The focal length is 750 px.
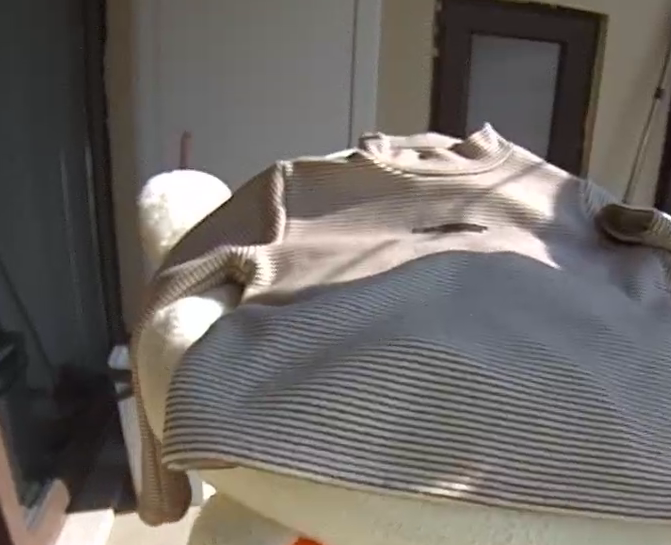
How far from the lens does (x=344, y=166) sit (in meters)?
0.622

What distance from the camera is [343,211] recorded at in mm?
614

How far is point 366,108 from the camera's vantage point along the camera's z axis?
2.006 m

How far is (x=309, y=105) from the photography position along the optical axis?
2.004m

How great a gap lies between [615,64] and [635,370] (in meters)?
1.752

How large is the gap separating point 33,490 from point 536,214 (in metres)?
1.518

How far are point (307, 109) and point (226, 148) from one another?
246mm

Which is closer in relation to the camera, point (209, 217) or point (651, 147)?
point (209, 217)

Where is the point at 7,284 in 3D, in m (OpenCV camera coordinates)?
(-0.901, -0.001, 1.925)

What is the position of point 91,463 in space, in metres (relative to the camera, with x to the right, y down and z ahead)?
(-0.676, 0.497, 1.925)

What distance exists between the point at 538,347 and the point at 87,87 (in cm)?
178.3

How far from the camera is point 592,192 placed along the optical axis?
650 millimetres

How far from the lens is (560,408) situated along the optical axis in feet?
1.216

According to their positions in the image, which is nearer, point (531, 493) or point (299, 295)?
point (531, 493)

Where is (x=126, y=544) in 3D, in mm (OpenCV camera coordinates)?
(-513, 630, 1658)

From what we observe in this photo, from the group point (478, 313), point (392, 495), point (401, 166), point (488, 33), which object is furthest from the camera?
point (488, 33)

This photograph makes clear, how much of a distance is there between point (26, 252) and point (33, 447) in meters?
0.521

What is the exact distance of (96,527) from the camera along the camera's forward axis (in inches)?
66.75

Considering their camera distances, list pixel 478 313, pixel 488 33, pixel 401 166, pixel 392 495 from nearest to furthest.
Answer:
pixel 392 495, pixel 478 313, pixel 401 166, pixel 488 33

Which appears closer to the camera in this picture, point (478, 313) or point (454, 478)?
point (454, 478)

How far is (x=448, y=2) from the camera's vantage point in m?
1.910

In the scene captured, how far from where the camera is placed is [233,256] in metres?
0.561

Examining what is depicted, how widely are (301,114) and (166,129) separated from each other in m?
0.373
